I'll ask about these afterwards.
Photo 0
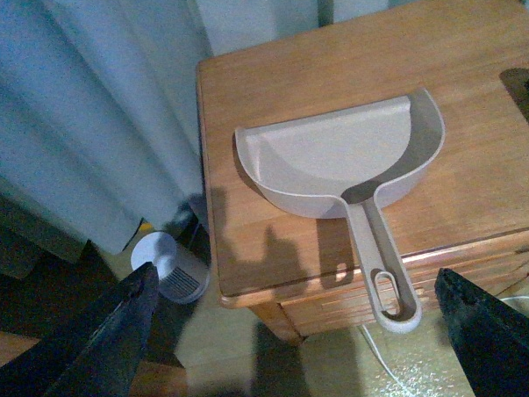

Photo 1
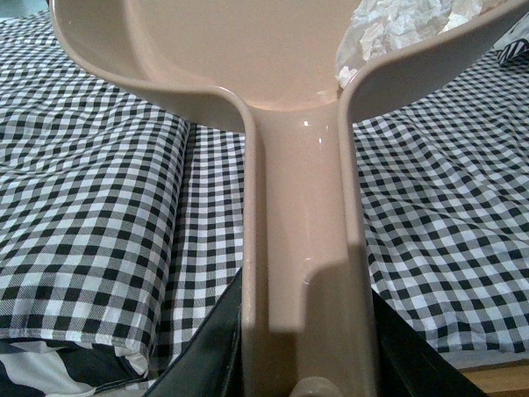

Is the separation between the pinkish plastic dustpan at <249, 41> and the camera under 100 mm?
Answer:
No.
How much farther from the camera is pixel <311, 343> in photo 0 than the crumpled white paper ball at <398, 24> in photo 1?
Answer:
580 mm.
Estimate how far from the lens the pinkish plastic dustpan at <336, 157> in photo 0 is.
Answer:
417 mm.
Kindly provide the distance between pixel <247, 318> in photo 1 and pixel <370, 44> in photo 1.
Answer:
119 mm.
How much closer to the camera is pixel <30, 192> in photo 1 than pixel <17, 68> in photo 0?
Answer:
110 mm.
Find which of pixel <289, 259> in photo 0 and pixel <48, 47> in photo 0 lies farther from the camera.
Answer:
Pixel <48, 47> in photo 0.
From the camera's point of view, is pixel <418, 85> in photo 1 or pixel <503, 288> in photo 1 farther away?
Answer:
Pixel <503, 288> in photo 1.
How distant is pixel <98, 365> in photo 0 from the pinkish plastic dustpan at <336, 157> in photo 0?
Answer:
378 mm.
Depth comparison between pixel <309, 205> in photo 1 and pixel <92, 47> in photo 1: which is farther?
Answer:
Pixel <92, 47> in photo 1.
